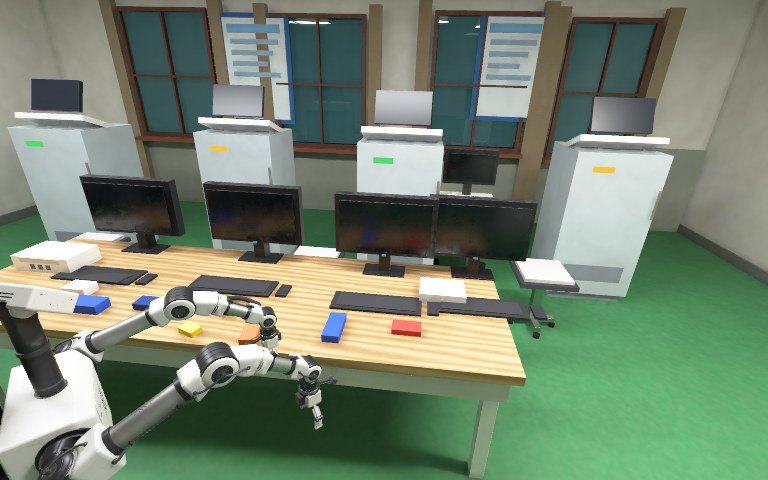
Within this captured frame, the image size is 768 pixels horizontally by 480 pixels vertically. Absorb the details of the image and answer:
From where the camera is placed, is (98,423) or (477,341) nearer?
(98,423)

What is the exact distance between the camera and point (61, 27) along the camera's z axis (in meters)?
5.095

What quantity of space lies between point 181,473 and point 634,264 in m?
3.678

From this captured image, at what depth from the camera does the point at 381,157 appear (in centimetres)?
300.9

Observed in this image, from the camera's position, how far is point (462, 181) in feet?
11.362

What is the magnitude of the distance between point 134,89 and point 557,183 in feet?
18.721

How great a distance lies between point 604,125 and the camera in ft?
9.685

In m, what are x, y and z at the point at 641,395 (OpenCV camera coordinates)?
(1.699, 1.026, 2.365)

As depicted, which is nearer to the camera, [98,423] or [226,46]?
[98,423]

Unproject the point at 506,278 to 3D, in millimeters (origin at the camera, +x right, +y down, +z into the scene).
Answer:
(1286, 404, 3765)

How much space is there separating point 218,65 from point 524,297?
4835 mm

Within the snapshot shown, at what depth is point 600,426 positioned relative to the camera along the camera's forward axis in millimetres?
2138

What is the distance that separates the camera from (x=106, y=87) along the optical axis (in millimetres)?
5362

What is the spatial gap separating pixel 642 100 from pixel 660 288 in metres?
1.934

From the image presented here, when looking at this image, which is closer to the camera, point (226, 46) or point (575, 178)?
point (575, 178)

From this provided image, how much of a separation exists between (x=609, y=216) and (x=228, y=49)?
4929mm

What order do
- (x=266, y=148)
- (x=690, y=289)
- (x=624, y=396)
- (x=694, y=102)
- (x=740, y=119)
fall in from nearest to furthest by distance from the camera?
1. (x=624, y=396)
2. (x=266, y=148)
3. (x=690, y=289)
4. (x=740, y=119)
5. (x=694, y=102)

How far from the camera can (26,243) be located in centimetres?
421.2

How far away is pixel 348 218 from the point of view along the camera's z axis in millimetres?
2087

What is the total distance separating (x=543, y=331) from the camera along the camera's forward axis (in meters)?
2.960

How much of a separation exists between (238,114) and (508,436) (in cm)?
334.0

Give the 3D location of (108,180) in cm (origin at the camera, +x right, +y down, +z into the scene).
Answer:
(-172.5, -37.3, 224.5)

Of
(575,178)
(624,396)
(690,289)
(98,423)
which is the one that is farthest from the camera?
(690,289)
